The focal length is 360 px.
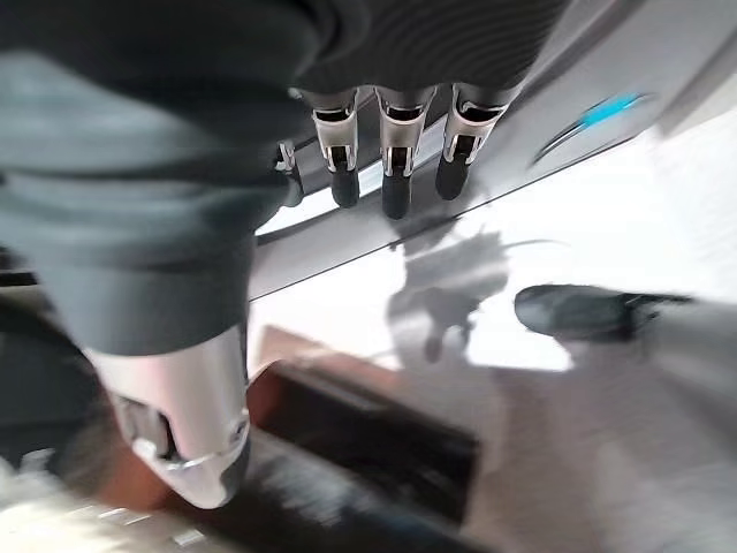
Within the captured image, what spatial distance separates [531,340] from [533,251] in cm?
12.9

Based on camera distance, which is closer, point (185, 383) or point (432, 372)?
point (185, 383)

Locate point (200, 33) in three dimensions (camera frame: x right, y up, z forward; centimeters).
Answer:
(-1.6, 2.8, 3.9)

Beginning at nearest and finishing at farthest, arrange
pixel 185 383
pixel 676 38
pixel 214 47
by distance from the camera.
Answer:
1. pixel 214 47
2. pixel 185 383
3. pixel 676 38

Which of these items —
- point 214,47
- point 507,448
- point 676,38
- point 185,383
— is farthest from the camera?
point 507,448

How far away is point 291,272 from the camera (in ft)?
1.767

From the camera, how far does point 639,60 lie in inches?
9.41

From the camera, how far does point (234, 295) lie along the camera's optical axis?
6.4cm

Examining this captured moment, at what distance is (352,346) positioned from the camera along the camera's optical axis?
1.981ft

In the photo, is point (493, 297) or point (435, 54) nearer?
point (435, 54)

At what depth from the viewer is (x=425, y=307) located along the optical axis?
1.879ft

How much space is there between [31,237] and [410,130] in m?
0.124

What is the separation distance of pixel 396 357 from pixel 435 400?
0.086 meters

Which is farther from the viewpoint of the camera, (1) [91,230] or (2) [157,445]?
(2) [157,445]

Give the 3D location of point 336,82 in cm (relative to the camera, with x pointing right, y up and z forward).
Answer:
(-0.3, 4.2, 7.2)

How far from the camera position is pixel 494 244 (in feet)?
1.796

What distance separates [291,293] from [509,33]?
602mm

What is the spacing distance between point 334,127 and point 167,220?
0.333 feet

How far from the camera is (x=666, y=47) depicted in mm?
234

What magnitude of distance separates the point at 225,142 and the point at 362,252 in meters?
0.506

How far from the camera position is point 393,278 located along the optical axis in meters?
0.592

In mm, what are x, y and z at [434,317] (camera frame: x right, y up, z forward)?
(131, -36, 567)

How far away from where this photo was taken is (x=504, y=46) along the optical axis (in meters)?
0.067
